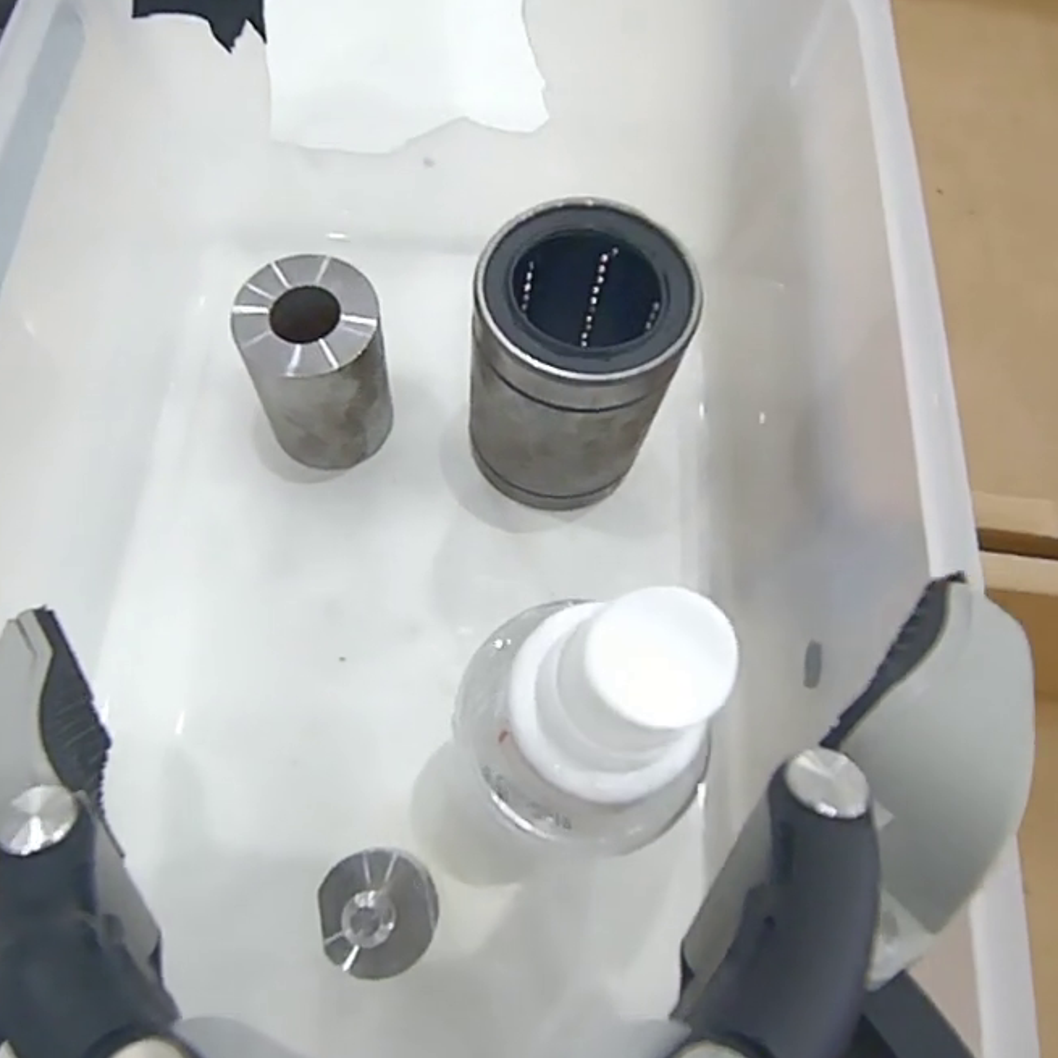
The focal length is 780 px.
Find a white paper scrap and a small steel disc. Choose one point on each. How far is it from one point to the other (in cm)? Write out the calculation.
White paper scrap: pixel (407, 65), depth ≈ 20.5 cm
Small steel disc: pixel (373, 913), depth ≈ 15.6 cm
Offset in the image plane ≈ 20.7 cm
Depth offset = 20.5 - 15.6 = 4.9 cm
Straight-line distance = √(offset in the image plane² + depth offset²) = √(20.7² + 4.9²) = 21.3 cm
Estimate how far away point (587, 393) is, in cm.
17.0
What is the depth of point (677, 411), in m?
0.24
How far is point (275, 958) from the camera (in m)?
0.19
